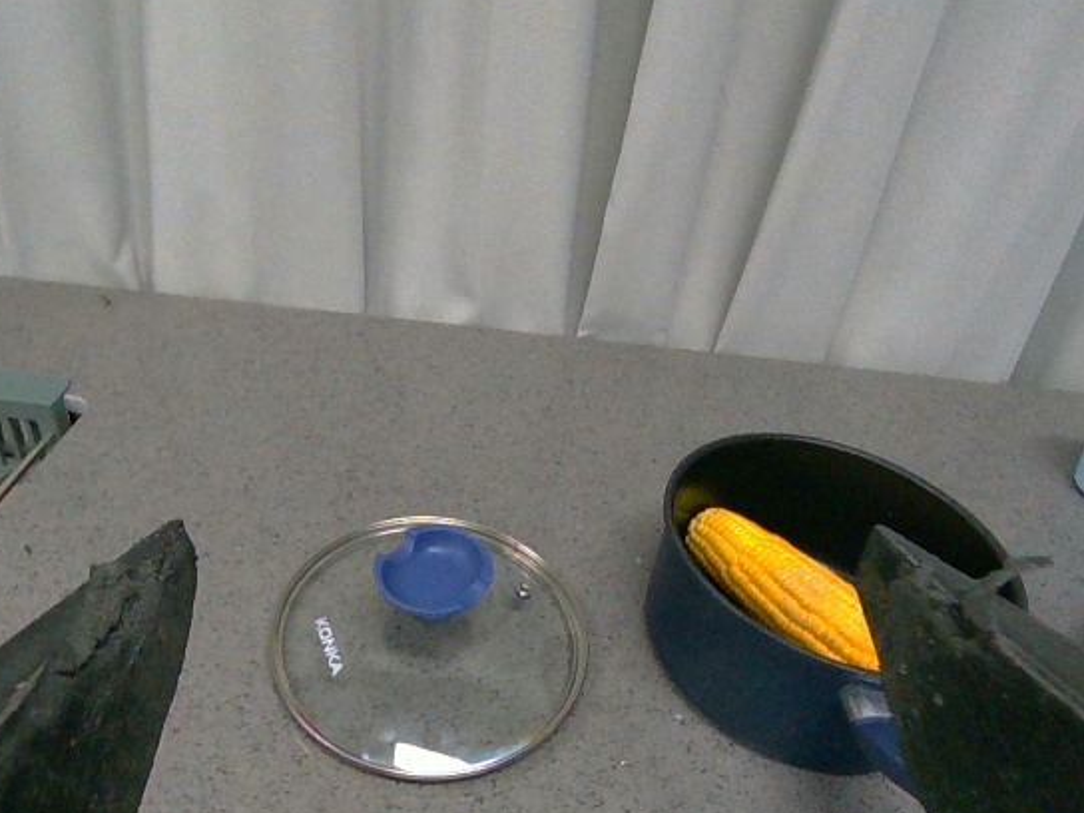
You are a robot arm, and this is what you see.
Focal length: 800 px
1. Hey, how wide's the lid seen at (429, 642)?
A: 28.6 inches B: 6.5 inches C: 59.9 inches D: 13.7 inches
B: 6.5 inches
